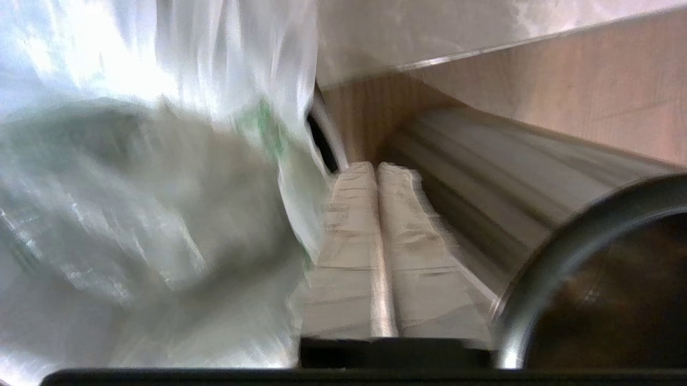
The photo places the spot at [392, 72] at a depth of four hundred forty-nine millimetres.
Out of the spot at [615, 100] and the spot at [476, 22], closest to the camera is the spot at [476, 22].
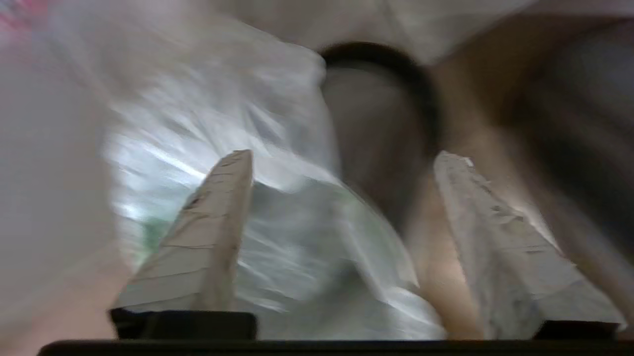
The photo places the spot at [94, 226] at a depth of five hundred sixteen millimetres.
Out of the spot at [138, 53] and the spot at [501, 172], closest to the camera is the spot at [501, 172].
